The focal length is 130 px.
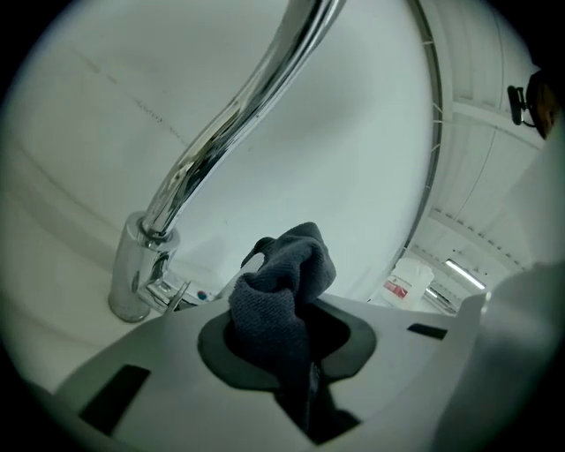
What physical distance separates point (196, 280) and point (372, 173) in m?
0.437

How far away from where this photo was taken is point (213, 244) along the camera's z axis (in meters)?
0.176

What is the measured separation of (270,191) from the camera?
18.7 centimetres

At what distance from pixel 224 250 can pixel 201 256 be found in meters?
0.035

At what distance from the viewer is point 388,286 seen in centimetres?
68.5

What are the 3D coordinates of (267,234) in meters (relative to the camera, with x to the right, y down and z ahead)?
(-0.025, 0.017, 0.216)

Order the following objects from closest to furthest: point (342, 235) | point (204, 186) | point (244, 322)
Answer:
point (244, 322)
point (204, 186)
point (342, 235)

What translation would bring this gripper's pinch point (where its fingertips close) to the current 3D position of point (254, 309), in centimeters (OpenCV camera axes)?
(-2.3, -0.8, -4.8)

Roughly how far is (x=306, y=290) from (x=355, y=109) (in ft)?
1.005

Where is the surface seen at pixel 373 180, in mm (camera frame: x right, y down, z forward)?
(242, -115, 304)

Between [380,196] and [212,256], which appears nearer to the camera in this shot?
[212,256]

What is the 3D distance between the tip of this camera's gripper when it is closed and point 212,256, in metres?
0.132

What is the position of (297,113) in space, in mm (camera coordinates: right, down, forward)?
(21, -152, 151)

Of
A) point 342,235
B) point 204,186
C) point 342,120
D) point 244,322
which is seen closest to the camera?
point 244,322

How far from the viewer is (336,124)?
186mm

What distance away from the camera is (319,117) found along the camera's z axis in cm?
16.7

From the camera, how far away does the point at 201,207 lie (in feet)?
0.489

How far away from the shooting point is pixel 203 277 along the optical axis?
0.180m

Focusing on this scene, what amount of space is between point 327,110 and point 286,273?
0.239 m

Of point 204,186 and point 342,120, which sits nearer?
point 204,186

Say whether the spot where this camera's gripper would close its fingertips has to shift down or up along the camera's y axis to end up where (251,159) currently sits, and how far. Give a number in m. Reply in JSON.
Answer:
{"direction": "up", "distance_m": 0.134}

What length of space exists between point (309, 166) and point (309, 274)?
6.89 inches

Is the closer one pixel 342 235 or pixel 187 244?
pixel 187 244

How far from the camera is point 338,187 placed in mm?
255

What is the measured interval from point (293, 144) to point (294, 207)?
0.326 ft

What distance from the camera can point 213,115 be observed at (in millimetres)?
110

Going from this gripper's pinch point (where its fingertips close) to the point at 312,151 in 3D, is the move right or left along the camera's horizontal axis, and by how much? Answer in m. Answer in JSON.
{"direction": "right", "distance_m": 0.038}
